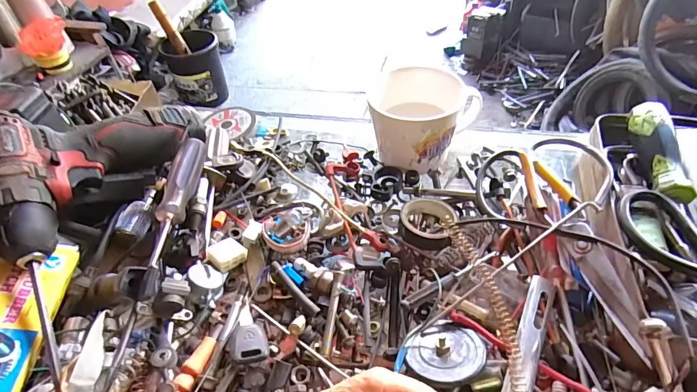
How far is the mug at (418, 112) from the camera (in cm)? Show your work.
Edges: (367, 103), (482, 103)
Physical size across the line of sight ≈ 12.5 cm
Size in pixels = 482 - 367 = 115 px
Focal length ≈ 420 px
Depth = focal length × physical size / size in pixels = 420 × 12.5 / 115 = 45.7 cm
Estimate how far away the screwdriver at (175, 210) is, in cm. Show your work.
Edges: (197, 138), (153, 266)
Physical size across the line of sight ≈ 12.6 cm
Size in pixels = √((197 - 153)² + (266 - 138)²) = 135 px
Depth = focal length × physical size / size in pixels = 420 × 12.6 / 135 = 39.2 cm
